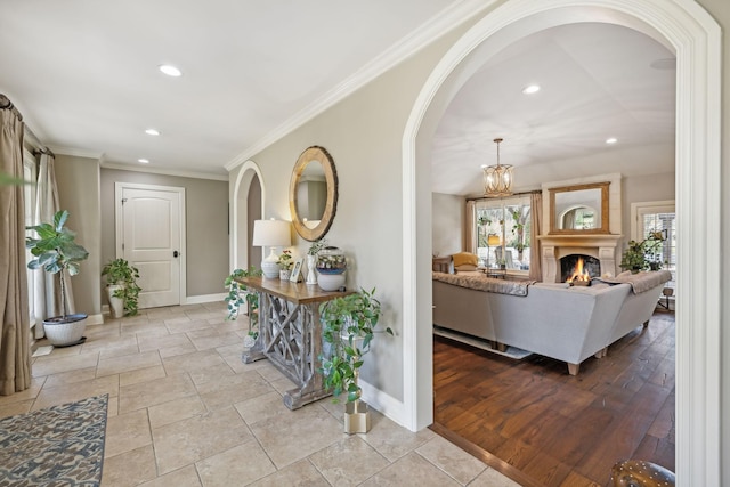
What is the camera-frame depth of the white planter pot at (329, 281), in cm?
251.2
